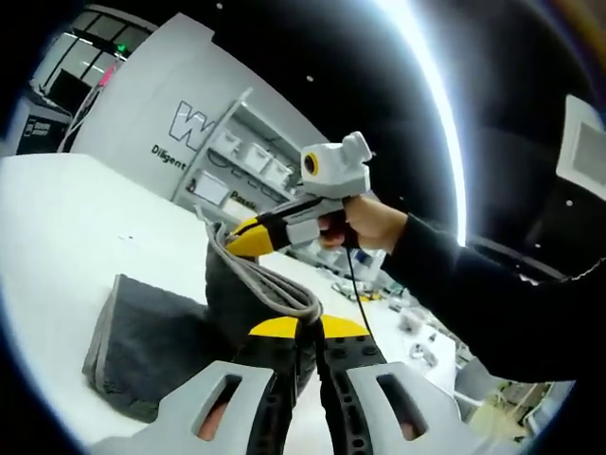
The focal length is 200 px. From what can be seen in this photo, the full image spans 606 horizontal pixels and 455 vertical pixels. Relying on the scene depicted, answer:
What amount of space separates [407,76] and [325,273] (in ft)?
6.982

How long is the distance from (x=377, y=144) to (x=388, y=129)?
0.477 m

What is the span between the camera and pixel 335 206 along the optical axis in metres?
0.240

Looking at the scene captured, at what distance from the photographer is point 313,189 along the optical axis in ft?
0.880

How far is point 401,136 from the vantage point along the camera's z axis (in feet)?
8.049

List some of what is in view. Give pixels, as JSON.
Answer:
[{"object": "dark grey towel", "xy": [151, 346]}, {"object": "white table", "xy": [66, 236]}]

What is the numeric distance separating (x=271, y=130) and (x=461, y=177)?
257.2 cm

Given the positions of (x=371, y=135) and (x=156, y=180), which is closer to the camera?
(x=156, y=180)

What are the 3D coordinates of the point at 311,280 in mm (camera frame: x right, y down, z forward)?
(23, 275, 1013)

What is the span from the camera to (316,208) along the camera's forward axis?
9.53 inches

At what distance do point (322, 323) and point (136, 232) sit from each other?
18.58 inches

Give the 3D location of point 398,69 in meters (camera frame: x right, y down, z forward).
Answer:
(0.958, -1.641, 1.459)

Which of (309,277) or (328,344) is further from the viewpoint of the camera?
(309,277)

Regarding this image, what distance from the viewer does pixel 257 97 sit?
7.874 feet

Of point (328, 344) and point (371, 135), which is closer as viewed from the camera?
point (328, 344)

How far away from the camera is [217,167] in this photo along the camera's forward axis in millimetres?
2406

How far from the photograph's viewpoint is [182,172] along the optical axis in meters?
2.149

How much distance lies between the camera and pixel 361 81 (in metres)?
1.863
